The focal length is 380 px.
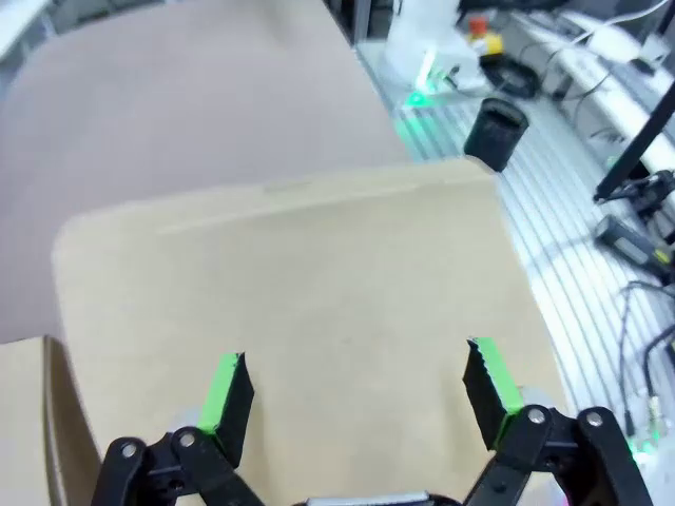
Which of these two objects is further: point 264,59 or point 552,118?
point 552,118

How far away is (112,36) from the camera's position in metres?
0.517

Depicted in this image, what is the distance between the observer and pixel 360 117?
42.4cm

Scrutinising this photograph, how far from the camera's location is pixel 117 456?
7.6cm

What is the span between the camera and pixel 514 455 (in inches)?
2.95

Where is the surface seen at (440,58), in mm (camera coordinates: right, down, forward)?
(187, -362, 611)

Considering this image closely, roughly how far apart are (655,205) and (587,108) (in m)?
0.245

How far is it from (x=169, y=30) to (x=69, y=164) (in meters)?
0.322

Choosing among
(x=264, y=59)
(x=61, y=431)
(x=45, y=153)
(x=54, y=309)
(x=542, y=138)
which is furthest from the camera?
(x=542, y=138)

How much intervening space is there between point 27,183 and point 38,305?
17.4cm

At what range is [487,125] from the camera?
539 mm

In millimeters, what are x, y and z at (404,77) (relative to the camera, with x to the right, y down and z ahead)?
(125, -338, 652)

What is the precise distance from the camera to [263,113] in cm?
41.6

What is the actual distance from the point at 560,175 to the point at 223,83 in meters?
0.577

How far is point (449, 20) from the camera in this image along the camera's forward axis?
22.41 inches

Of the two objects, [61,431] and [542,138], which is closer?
[61,431]

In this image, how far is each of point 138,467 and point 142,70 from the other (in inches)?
21.79

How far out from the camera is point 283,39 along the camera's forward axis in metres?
0.511

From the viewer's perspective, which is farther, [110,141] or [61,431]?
[110,141]

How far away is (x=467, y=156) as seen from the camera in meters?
0.602

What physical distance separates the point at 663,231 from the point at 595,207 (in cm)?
14.7

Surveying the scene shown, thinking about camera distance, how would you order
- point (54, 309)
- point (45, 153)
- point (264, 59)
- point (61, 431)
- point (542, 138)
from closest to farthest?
point (61, 431) → point (54, 309) → point (45, 153) → point (264, 59) → point (542, 138)

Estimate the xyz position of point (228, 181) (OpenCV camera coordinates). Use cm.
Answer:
(-10.7, -7.6, 36.2)
